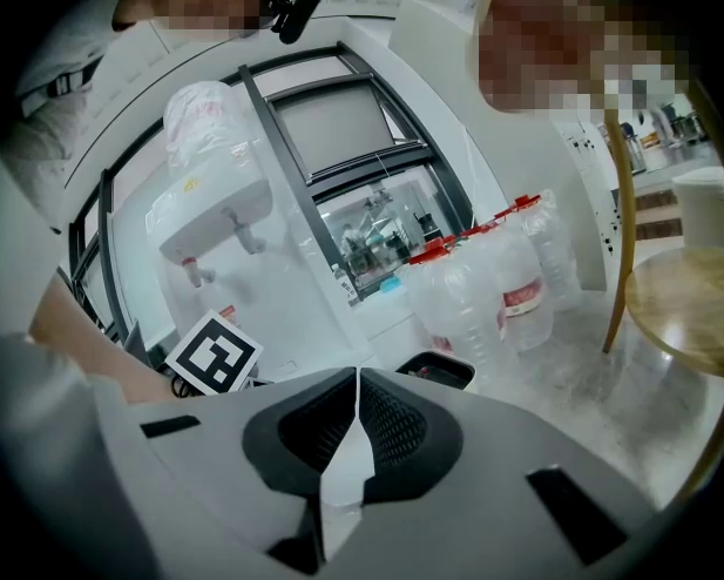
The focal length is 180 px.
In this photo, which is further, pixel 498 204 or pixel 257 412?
pixel 498 204

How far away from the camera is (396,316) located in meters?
0.691

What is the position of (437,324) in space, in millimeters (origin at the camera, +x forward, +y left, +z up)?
(505, -225, -105)

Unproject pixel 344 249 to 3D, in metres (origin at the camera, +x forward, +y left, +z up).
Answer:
(1.082, 0.110, 0.252)

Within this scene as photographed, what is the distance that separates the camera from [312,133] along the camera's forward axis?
954mm

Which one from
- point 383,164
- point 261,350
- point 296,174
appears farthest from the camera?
point 383,164

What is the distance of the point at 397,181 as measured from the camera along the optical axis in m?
1.108

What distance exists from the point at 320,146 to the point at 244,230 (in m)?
1.176

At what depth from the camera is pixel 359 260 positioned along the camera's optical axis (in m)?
1.121

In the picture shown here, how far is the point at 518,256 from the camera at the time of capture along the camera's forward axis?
483 millimetres

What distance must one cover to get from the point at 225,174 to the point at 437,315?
1.957 feet

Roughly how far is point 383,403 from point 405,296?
26.65 inches

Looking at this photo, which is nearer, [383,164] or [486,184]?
[486,184]

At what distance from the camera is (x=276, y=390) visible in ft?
0.236

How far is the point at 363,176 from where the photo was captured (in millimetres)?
930

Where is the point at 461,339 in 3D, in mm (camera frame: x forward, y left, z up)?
(471, -292, -148)

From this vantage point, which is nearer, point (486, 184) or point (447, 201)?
point (486, 184)

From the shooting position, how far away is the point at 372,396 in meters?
0.088

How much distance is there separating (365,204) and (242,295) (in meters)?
1.020

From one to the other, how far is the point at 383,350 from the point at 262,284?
497mm

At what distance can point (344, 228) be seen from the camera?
3.490 ft

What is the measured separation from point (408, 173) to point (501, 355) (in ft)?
4.066

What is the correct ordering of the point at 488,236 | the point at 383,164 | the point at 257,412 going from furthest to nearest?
the point at 383,164, the point at 488,236, the point at 257,412
